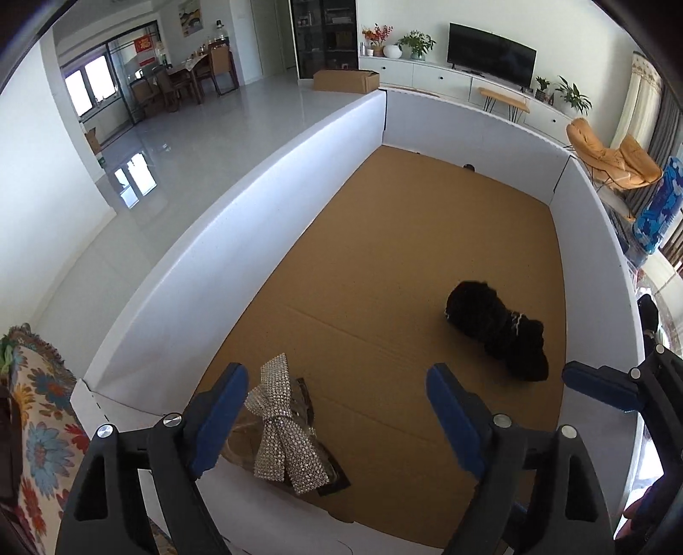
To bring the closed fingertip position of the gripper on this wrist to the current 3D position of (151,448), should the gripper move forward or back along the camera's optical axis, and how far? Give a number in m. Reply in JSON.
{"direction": "back", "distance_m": 0.077}

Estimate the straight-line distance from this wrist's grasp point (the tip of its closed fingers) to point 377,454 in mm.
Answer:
79

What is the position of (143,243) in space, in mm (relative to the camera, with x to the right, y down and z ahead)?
(-966, -267, 1057)

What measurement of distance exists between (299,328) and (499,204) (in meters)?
0.292

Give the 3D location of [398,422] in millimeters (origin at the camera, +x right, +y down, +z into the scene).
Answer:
(44, 87, 163)

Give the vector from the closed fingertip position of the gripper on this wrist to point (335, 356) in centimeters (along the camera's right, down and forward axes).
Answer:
(0.1, 1.0, 6.1)

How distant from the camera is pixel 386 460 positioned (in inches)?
5.86

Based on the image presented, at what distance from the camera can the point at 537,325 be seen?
0.524 ft

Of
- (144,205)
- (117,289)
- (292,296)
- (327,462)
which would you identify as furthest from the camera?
(144,205)

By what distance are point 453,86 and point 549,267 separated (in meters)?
2.698

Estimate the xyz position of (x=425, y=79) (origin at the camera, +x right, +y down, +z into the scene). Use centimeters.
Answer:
(91.1, -217.9, 184.3)

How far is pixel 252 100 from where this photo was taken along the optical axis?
223.1 centimetres

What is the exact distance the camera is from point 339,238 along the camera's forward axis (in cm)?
25.2

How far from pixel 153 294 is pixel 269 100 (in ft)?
9.749

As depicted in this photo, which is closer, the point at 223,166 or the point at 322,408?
the point at 322,408

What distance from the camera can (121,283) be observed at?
0.920 m

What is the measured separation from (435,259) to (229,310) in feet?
0.615

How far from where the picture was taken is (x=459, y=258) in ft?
0.771

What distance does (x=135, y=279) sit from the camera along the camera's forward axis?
93.2 centimetres

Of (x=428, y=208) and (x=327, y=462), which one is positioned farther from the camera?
(x=428, y=208)

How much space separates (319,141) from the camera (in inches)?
8.03

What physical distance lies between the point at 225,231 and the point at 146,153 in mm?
2745

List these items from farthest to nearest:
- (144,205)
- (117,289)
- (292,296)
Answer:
(144,205), (117,289), (292,296)

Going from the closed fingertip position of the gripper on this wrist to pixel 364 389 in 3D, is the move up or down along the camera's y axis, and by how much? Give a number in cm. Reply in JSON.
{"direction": "down", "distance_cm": 3.1}

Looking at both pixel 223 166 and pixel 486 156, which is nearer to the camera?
pixel 486 156

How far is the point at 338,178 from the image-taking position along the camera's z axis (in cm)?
27.6

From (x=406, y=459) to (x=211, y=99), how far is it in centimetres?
417.1
